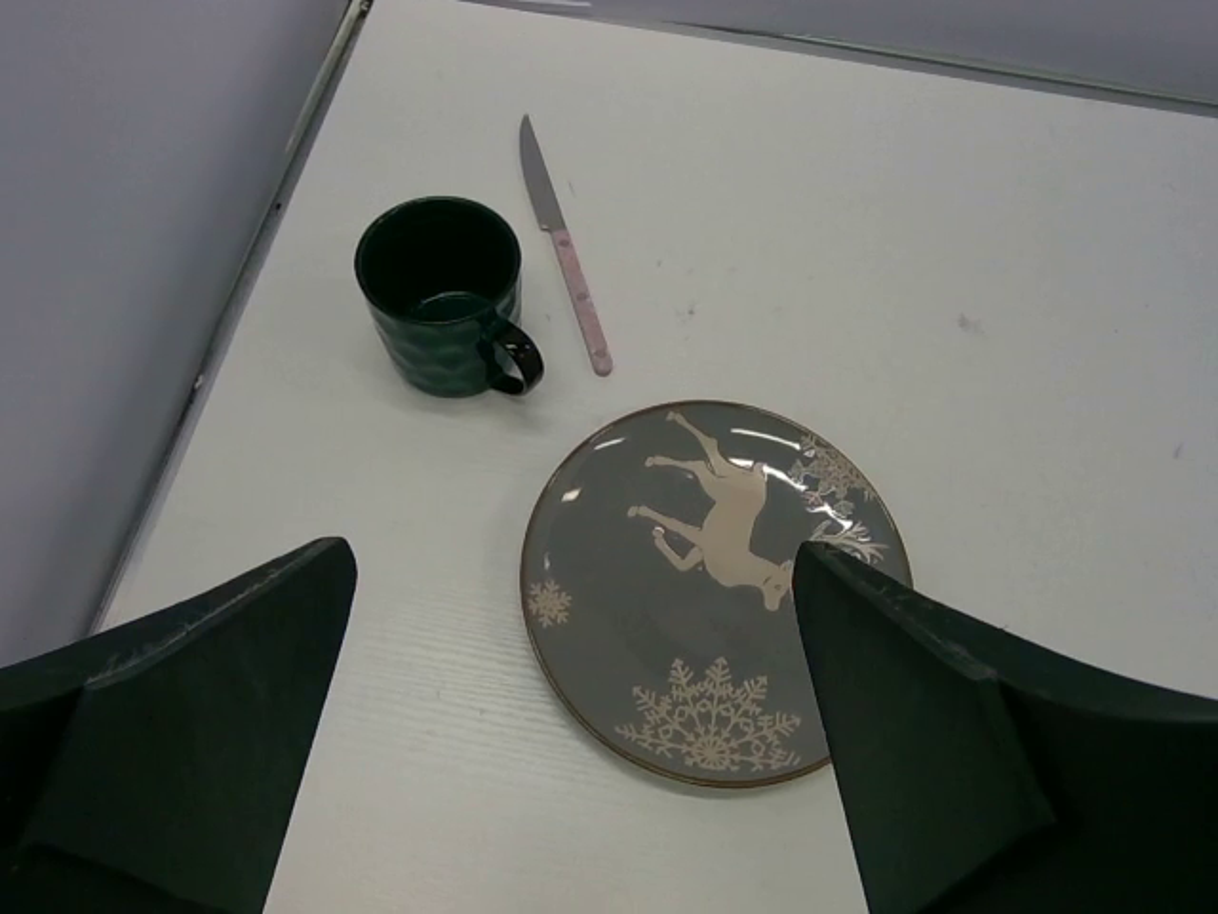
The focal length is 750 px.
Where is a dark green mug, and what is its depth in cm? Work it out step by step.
Location: (438, 261)
Endpoints: (425, 198), (465, 394)
Apparent size = sqrt((465 - 425)^2 + (394 - 198)^2) = 200 px
True size ≈ 11.2 cm
Distance = focal length * true size / apparent size = 750 * 11.2 / 200 = 42.0 cm
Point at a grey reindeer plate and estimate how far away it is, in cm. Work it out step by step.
Location: (667, 534)
Endpoints: (626, 754), (779, 418)
Apparent size = sqrt((779 - 626)^2 + (754 - 418)^2) = 369 px
True size ≈ 20.8 cm
Distance = focal length * true size / apparent size = 750 * 20.8 / 369 = 42.3 cm
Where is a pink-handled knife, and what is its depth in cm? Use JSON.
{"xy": [539, 185], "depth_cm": 53.6}
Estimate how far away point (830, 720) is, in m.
0.13
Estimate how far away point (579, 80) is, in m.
0.59
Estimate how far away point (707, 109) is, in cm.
57.9
